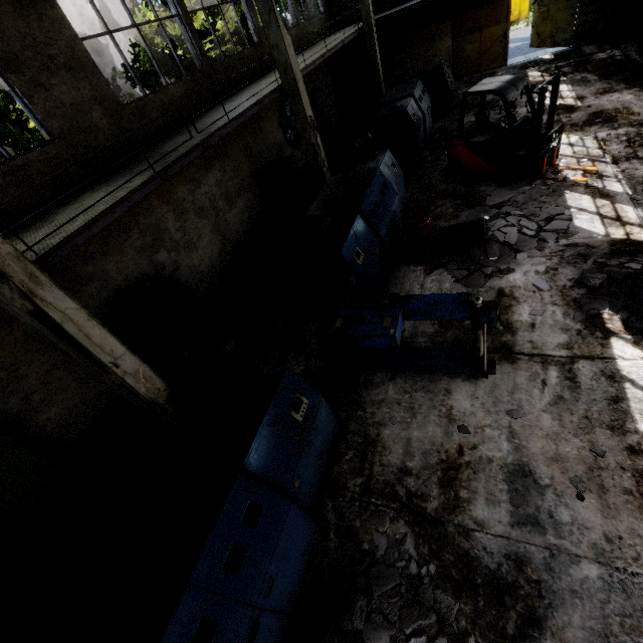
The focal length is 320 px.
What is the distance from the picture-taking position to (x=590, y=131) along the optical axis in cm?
1008

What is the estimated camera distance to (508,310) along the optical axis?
20.7 feet

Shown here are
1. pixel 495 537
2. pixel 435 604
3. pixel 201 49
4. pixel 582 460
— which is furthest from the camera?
pixel 201 49

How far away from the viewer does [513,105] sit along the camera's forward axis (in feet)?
27.1

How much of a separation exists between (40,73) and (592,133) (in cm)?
1437

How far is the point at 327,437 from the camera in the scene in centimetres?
518

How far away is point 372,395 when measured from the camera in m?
5.94

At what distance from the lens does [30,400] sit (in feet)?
20.4

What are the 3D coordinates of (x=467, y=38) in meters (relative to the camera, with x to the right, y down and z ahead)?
(7.84, -15.17, 17.25)

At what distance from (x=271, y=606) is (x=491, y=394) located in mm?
4247

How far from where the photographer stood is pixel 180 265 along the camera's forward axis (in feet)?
30.5

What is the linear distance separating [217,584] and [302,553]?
4.72ft

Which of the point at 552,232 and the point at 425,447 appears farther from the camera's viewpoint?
the point at 552,232

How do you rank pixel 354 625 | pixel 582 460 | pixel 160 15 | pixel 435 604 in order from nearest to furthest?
pixel 354 625 < pixel 435 604 < pixel 582 460 < pixel 160 15

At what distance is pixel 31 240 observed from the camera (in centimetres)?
504

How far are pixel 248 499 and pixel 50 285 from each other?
353cm

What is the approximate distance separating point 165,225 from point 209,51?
14.8 meters

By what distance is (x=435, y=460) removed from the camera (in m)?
4.83

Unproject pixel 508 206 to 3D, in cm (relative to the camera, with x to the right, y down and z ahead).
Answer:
(504, -310, 866)

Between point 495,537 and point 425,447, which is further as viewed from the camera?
point 425,447

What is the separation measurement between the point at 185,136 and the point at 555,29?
68.0 feet

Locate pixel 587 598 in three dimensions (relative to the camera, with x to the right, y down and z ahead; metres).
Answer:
(2.83, 2.95, 3.43)

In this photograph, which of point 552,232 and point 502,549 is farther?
point 552,232
